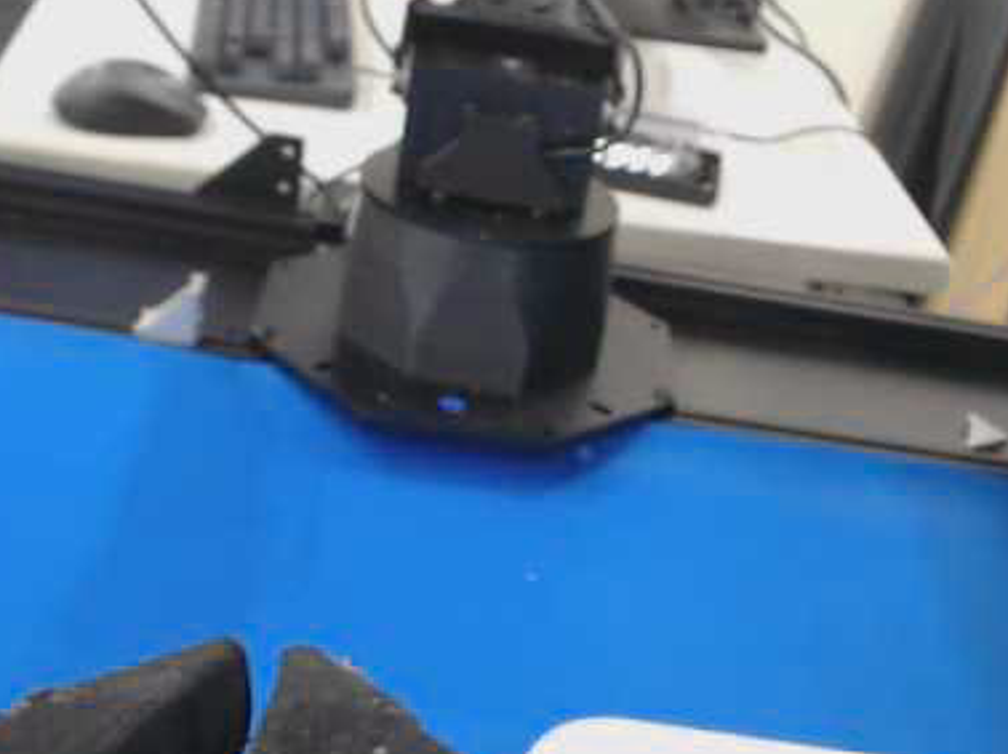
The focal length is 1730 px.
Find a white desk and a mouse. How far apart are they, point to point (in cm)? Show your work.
White desk: pixel (780, 193), depth ≈ 119.6 cm
Mouse: pixel (129, 97), depth ≈ 106.4 cm
Offset in the image plane ≈ 41.7 cm
Depth offset = 119.6 - 106.4 = 13.2 cm
Straight-line distance = √(offset in the image plane² + depth offset²) = √(41.7² + 13.2²) = 43.7 cm
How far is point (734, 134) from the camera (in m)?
1.284
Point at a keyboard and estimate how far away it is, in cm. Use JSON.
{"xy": [265, 17], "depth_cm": 125.8}
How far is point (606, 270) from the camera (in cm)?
75.9
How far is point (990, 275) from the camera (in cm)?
263.4
